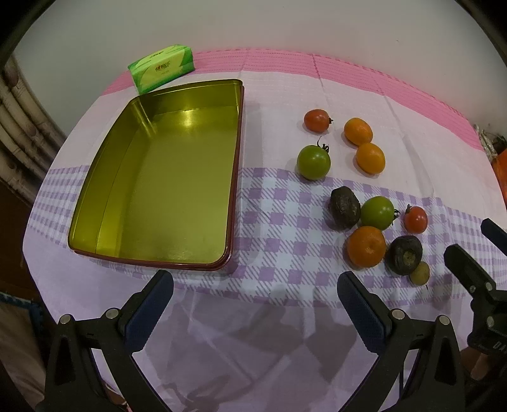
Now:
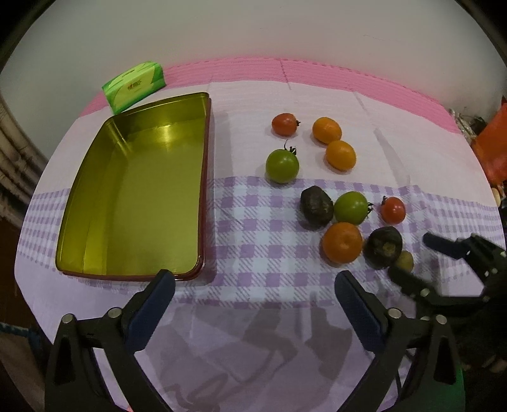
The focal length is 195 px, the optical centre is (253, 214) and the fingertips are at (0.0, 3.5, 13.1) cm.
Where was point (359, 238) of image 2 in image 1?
[383, 244]
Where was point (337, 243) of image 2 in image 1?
[362, 247]
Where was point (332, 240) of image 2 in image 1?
[357, 243]
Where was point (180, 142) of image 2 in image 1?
[209, 127]
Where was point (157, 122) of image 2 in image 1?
[185, 105]
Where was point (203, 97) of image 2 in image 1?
[236, 84]
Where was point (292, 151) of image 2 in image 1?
[325, 149]
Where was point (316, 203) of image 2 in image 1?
[346, 204]
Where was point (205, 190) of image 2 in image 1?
[236, 179]
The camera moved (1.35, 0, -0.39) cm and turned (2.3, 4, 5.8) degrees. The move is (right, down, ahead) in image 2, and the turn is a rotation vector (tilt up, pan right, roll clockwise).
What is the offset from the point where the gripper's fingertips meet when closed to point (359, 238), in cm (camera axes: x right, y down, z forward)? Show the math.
Same point in image 1: (383, 244)
Lens distortion: too large to triangulate
Depth by eye: about 15.4 cm
Right of the camera: about 9.4 cm
Down from the camera: about 2.1 cm
From the fingertips = (right, down, depth) - fingertips = (9.4, 2.1, 15.4) - (0.0, 3.5, 13.1) = (9.4, -1.4, 2.3) cm
Is that point where the fingertips would close? no
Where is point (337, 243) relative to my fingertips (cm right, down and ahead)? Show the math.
Same point in image 1: (362, 247)
Lens distortion: too large to triangulate
Depth by eye: about 15.5 cm
Right of the camera: about 7.2 cm
Down from the camera: about 2.5 cm
From the fingertips = (right, down, depth) - fingertips = (7.2, 2.5, 15.5) - (0.0, 3.5, 13.1) = (7.2, -1.0, 2.4) cm
Is that point where the fingertips would close? no
